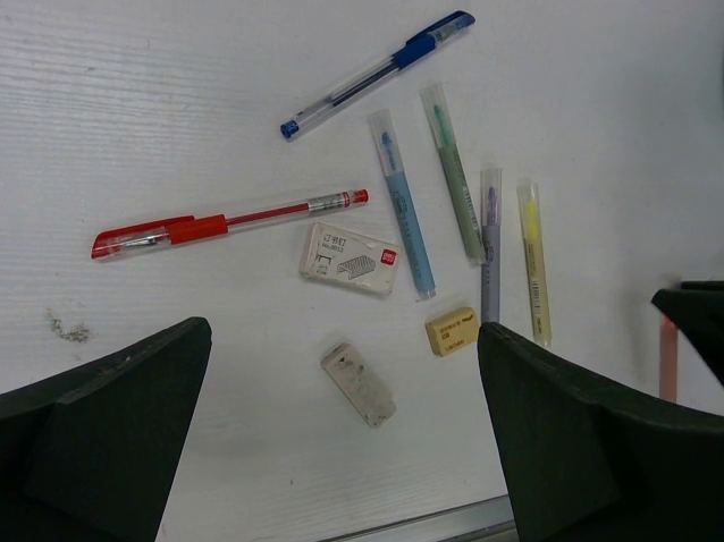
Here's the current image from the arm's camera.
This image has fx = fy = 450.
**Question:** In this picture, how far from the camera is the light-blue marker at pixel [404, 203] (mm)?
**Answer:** I'd estimate 272 mm.

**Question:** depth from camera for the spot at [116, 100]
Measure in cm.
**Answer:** The spot at [116, 100] sits about 21.8 cm away.

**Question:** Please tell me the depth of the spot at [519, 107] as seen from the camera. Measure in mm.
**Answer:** It's about 311 mm away.

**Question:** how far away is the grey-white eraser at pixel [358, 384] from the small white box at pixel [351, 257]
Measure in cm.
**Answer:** I get 7.6 cm.

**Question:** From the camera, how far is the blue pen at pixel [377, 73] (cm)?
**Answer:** Roughly 26.6 cm.

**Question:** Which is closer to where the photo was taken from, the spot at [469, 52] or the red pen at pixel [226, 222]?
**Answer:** The red pen at pixel [226, 222] is nearer.

